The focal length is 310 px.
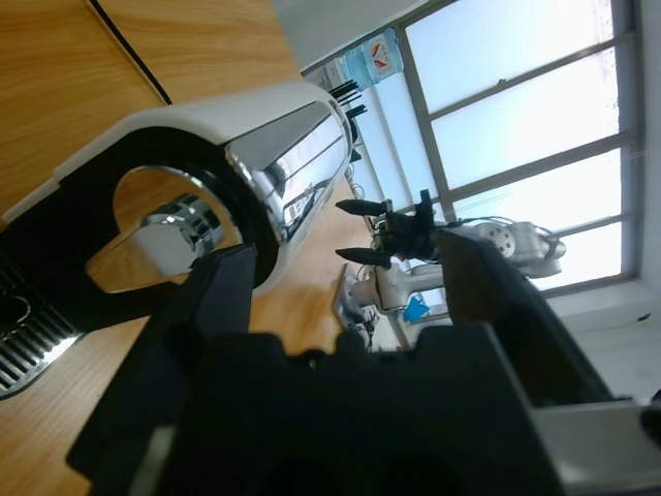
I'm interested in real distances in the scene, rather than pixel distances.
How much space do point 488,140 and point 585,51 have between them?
854 mm

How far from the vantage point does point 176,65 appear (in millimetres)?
411

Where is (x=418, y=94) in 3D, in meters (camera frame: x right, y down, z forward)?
(0.674, -1.436, 2.540)

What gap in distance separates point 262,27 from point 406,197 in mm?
2431

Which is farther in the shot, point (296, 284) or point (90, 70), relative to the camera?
point (296, 284)

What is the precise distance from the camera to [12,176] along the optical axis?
22.0 centimetres

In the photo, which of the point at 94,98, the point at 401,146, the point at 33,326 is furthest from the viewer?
the point at 401,146

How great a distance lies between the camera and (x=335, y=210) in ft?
2.854

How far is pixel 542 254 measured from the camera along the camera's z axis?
1.798 ft

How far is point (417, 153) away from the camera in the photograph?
2769 mm

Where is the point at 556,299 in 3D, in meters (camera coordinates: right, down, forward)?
(2.270, 0.325, 3.172)

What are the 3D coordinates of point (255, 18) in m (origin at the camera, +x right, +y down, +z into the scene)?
(-0.184, -0.560, 0.681)

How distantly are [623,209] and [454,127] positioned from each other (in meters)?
1.676

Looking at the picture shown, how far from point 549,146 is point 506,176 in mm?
382

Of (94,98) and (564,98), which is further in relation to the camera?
(564,98)

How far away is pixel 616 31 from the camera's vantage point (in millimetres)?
2081

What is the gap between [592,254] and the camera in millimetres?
2934

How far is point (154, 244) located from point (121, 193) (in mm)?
40

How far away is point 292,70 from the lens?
0.820 metres

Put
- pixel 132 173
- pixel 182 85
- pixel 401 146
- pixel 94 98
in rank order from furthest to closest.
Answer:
pixel 401 146 → pixel 182 85 → pixel 94 98 → pixel 132 173

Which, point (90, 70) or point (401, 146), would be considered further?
point (401, 146)

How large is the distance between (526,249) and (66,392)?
0.629 meters

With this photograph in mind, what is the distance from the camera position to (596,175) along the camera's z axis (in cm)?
258.3
